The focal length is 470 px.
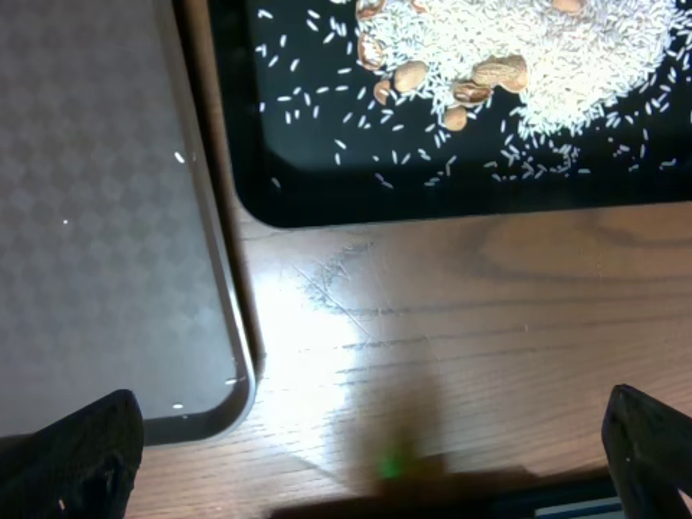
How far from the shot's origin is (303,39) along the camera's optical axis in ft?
0.804

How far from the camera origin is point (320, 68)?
249 mm

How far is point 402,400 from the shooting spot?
1.044 ft

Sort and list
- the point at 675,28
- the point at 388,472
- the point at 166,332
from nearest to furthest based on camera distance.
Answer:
1. the point at 675,28
2. the point at 166,332
3. the point at 388,472

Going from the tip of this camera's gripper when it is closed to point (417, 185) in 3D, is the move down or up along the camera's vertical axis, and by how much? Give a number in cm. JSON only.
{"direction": "up", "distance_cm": 7.7}

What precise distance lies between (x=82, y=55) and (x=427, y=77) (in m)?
0.183

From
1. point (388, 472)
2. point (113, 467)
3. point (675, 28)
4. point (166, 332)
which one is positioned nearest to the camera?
point (113, 467)

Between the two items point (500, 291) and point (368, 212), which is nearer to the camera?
point (368, 212)

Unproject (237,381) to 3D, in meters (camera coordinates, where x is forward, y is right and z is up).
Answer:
(0.310, -0.071, -0.080)

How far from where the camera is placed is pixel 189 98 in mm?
250

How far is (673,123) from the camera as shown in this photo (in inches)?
10.07

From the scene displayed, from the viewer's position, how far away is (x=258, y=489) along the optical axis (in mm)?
343

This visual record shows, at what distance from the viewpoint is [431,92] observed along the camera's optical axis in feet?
0.826

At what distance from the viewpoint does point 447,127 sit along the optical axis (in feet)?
0.842

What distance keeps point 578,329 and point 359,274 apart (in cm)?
14.9

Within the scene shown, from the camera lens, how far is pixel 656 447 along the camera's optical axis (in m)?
0.077

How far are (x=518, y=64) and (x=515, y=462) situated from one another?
26.9 centimetres

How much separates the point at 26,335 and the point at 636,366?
0.400 m

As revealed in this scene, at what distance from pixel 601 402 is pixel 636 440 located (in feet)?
0.904

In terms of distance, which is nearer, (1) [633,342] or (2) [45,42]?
(2) [45,42]

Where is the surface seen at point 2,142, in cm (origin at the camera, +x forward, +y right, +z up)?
(26.4, -19.1, 6.5)

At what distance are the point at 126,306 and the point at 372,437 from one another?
0.608 feet

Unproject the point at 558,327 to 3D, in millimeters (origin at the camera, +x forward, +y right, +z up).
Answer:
(300, 139, -45)

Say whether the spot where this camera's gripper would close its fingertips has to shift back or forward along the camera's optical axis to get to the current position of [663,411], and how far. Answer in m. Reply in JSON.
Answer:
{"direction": "back", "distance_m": 0.018}

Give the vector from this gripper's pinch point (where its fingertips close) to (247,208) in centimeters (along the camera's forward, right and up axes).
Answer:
(14.1, -5.2, 6.0)

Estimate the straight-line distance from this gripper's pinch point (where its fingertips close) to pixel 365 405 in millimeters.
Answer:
234

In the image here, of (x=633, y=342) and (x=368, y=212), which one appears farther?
(x=633, y=342)
